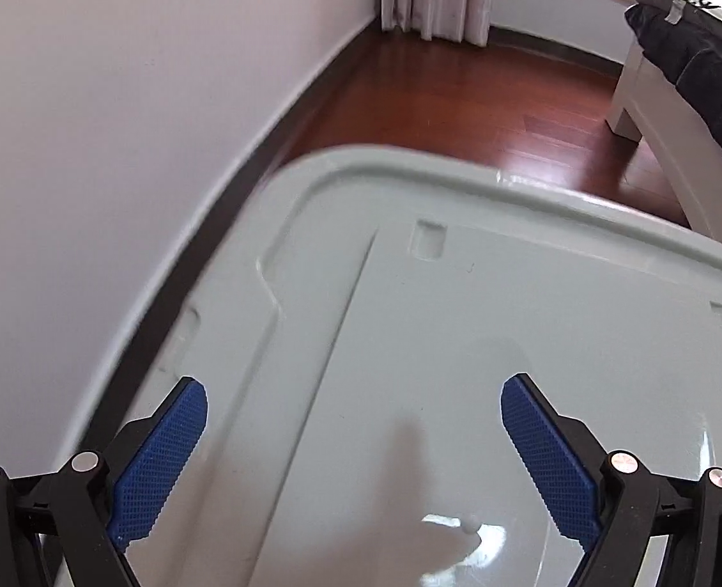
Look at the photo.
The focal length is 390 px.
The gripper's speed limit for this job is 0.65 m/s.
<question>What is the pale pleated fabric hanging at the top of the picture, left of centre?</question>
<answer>Curtain</answer>
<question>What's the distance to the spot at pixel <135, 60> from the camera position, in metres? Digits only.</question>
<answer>0.348</answer>
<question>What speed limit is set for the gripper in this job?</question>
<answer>The speed limit is 0.65 m/s.</answer>
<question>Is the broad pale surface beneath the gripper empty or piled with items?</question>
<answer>It is essentially empty.</answer>
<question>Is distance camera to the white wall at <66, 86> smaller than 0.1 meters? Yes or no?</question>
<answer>No.</answer>
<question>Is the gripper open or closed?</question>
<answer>Open</answer>
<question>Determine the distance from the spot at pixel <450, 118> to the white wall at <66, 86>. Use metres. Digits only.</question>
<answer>0.983</answer>
